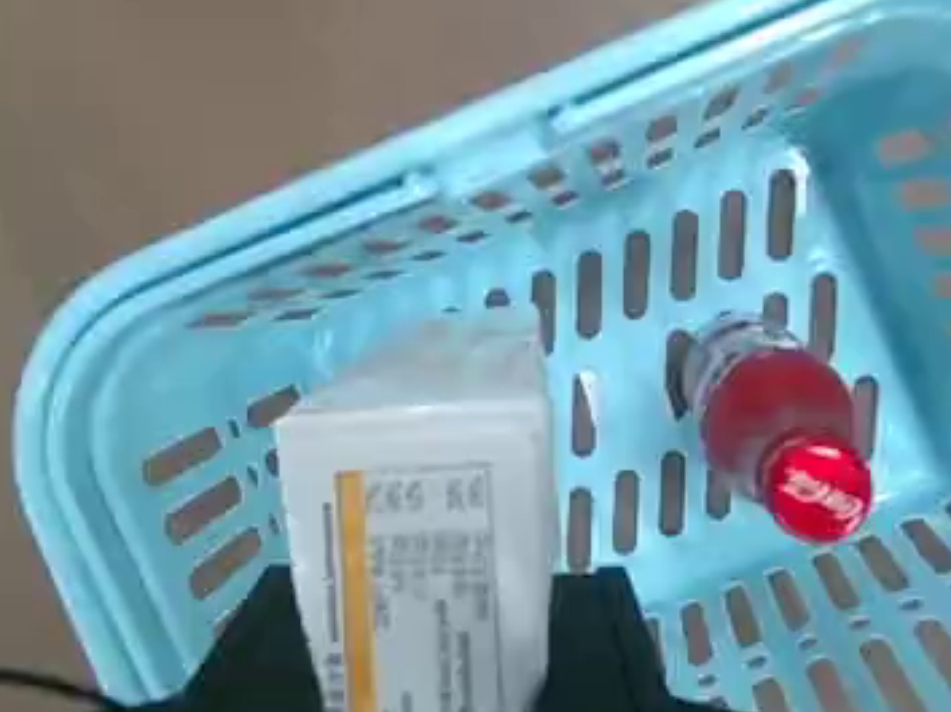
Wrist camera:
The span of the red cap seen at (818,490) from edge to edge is 0.027 metres.
